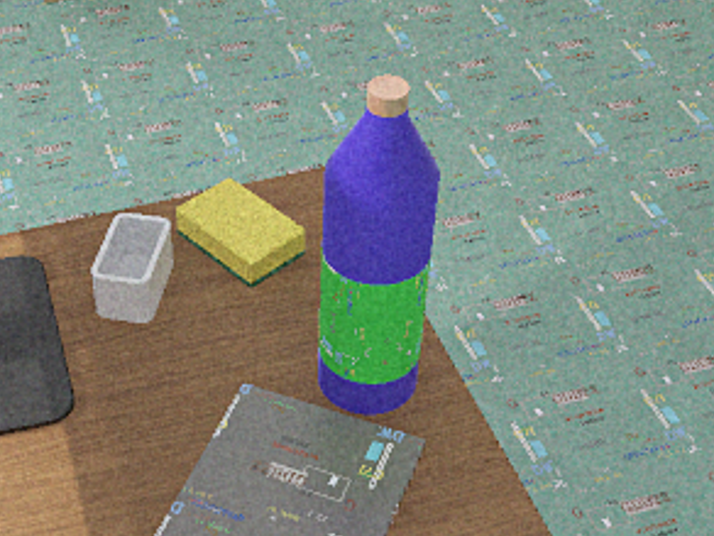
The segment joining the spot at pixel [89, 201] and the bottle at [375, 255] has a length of 1.60 m.
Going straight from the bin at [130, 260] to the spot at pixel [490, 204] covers 1.38 m.
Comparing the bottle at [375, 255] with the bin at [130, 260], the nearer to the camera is the bottle.
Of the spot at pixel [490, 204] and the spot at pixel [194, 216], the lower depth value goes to the spot at pixel [194, 216].
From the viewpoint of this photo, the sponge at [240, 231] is 1.27 m away.
